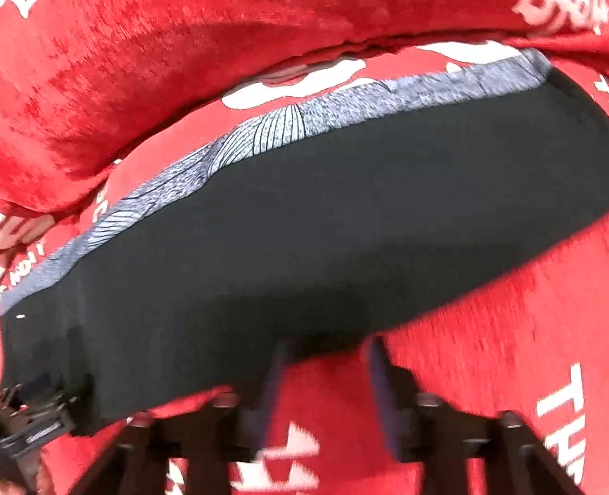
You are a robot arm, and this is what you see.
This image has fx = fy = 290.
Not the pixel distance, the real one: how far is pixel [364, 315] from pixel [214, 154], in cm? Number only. 15.8
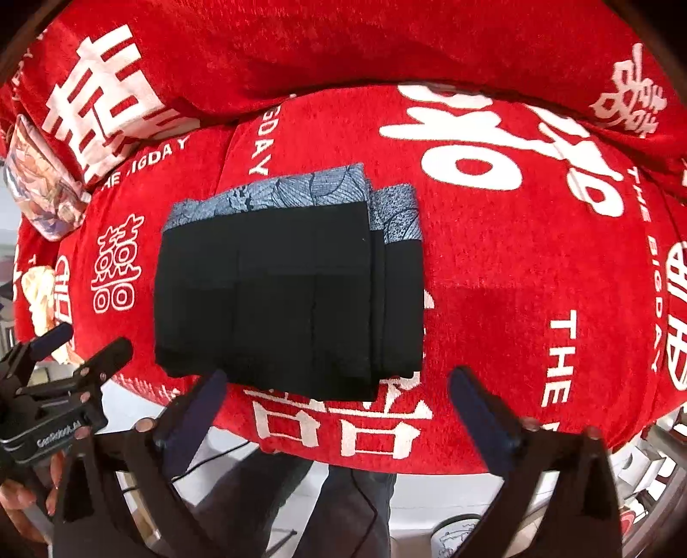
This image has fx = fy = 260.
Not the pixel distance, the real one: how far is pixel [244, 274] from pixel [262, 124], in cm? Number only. 26.6
